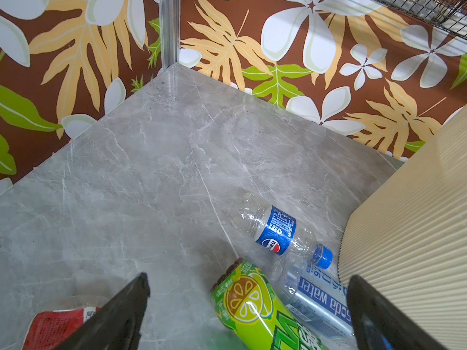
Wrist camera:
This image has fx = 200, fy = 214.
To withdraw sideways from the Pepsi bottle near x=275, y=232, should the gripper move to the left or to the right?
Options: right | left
left
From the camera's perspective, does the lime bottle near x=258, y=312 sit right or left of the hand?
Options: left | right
right
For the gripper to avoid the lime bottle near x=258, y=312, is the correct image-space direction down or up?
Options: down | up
up
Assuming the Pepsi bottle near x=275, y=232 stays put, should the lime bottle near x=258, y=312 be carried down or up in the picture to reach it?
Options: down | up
up
